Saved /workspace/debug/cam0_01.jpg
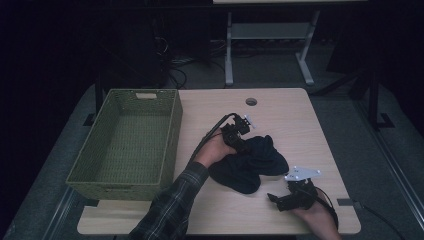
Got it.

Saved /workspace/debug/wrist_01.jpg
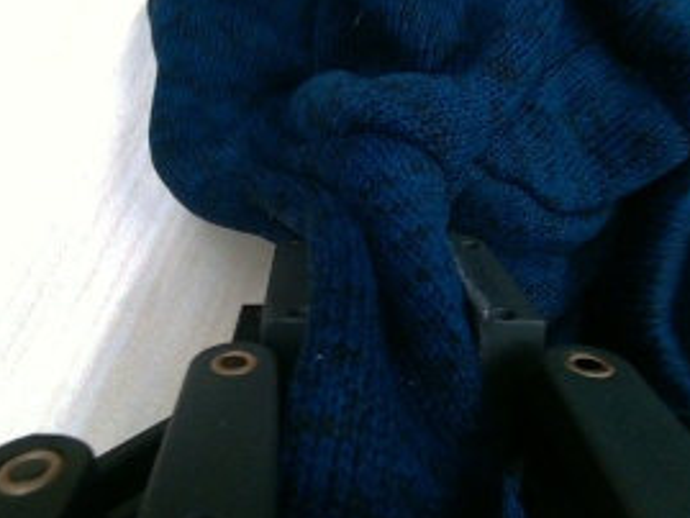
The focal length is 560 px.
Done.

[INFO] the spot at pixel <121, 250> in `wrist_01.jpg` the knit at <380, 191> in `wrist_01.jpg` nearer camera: knit at <380, 191> in `wrist_01.jpg`
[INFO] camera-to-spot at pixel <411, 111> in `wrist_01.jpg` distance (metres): 0.091
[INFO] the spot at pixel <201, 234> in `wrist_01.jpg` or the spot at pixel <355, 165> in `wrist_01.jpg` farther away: spot at pixel <201, 234> in `wrist_01.jpg`
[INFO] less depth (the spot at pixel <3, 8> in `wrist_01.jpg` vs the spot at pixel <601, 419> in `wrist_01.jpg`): spot at pixel <601, 419> in `wrist_01.jpg`
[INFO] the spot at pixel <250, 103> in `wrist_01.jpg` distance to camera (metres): 0.139
